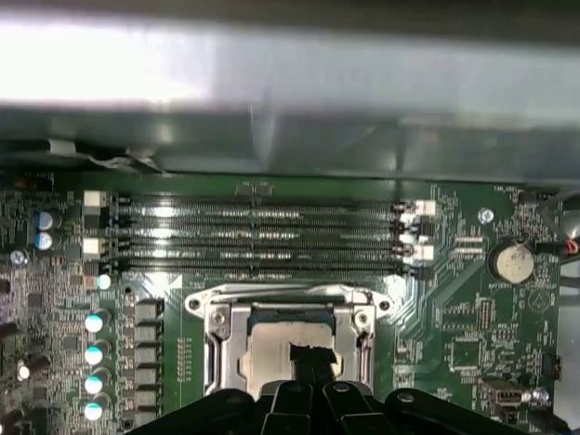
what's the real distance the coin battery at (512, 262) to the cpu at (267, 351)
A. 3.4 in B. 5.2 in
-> B. 5.2 in
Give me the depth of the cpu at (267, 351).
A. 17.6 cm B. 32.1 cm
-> A. 17.6 cm
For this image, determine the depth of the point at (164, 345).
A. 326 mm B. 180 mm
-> B. 180 mm
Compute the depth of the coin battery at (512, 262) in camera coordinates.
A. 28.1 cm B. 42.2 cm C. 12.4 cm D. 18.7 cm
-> D. 18.7 cm
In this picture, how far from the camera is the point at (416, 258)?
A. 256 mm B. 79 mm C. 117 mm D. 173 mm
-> D. 173 mm
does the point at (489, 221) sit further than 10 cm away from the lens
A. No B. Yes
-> B. Yes
